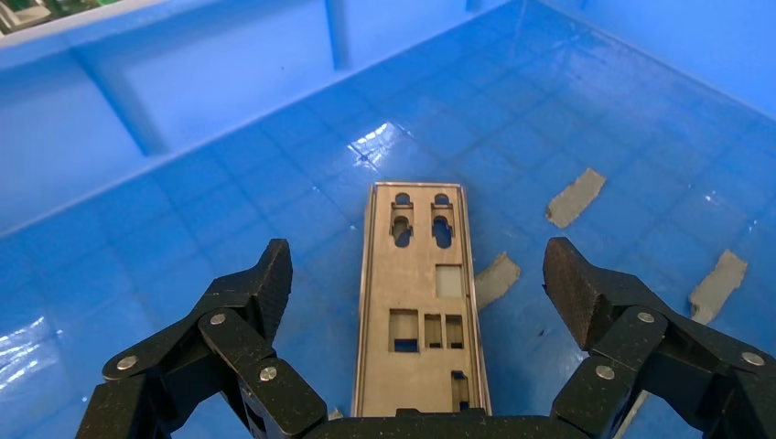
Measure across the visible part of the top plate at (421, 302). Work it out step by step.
True span: about 4.6 cm
Edge pixels: (360, 299), (475, 299)
Apparent span = 475 - 360 = 115 px
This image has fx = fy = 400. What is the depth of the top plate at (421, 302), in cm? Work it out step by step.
Depth = focal length * true span / apparent span = 400 * 4.6 / 115 = 16.0 cm
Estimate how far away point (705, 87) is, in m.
0.26
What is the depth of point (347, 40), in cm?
23.7
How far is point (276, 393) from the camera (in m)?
0.08
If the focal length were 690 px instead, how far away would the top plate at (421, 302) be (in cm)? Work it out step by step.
Depth = focal length * true span / apparent span = 690 * 4.6 / 115 = 27.6 cm
